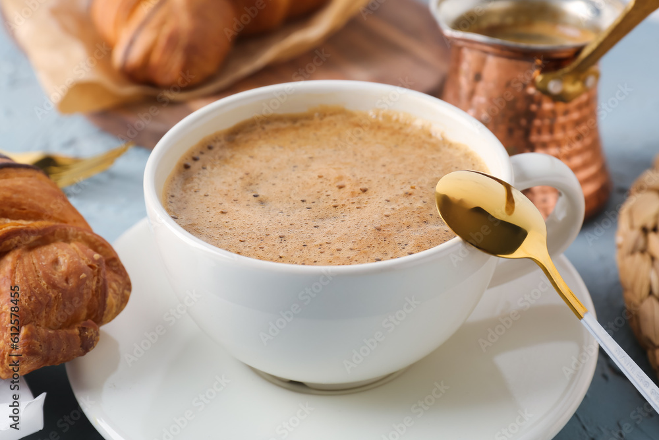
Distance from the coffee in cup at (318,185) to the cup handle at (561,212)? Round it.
7 centimeters
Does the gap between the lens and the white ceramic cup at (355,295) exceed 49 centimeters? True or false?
False
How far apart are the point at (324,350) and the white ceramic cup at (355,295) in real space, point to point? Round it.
2 centimeters
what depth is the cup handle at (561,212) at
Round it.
29 centimeters
